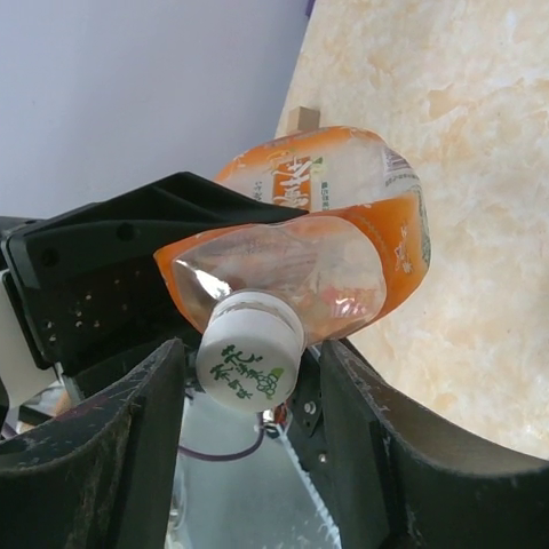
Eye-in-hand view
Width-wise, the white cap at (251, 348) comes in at 2.8 centimetres.
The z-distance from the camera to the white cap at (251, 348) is 13.5 centimetres.
